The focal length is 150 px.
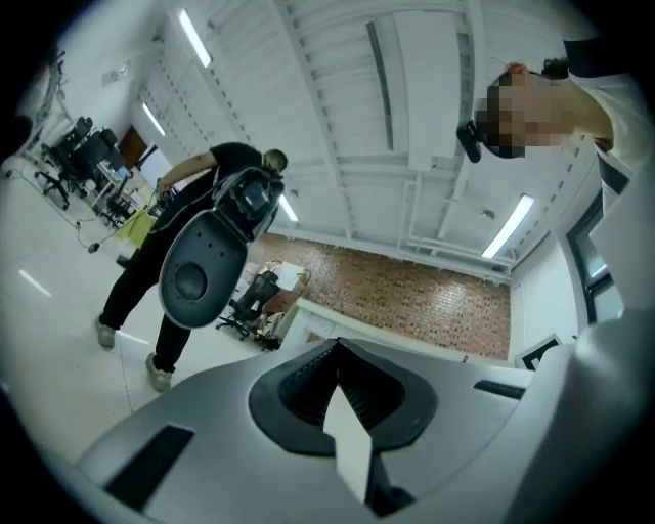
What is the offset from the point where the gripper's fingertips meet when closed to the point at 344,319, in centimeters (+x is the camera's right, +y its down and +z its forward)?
(2.1, 10.4, 30.4)

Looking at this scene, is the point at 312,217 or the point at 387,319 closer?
the point at 387,319

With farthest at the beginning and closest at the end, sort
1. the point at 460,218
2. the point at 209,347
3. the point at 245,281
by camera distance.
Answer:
the point at 245,281
the point at 460,218
the point at 209,347

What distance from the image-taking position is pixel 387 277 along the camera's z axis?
2787 mm

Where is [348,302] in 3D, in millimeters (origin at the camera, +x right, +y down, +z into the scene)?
(259, 707, 2727)

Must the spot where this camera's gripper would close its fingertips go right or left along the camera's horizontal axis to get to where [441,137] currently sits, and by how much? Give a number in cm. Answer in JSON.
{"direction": "right", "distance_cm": 107.9}

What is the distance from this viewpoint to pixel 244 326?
7.735ft

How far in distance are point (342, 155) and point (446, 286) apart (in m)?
2.815

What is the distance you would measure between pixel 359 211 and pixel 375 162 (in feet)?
3.504

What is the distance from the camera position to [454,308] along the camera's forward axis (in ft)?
7.147

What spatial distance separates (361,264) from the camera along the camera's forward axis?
3.073m

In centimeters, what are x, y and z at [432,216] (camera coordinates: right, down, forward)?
(165.0, -78.6, 229.9)

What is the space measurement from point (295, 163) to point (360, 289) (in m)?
2.643

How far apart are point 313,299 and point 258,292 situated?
1.058 meters

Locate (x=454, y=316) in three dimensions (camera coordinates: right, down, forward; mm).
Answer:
(1997, 889, 2114)

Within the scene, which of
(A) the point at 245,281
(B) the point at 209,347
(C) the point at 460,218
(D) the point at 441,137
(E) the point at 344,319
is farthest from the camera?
(A) the point at 245,281

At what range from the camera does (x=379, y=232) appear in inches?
127.13

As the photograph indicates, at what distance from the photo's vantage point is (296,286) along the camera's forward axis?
2.723 metres

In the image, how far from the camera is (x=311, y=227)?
159.88 inches

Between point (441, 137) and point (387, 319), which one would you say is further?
point (387, 319)

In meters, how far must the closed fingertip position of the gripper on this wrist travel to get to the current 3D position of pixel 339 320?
0.327

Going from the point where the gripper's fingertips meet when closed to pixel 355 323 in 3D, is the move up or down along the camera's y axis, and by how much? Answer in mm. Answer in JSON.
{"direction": "down", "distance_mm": 111}

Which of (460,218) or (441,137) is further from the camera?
(460,218)

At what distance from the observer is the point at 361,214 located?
3.012 m

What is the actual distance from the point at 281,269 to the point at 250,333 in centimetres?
129.1

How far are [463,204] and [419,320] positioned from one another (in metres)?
1.949

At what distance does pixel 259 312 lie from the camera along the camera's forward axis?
2.257 metres
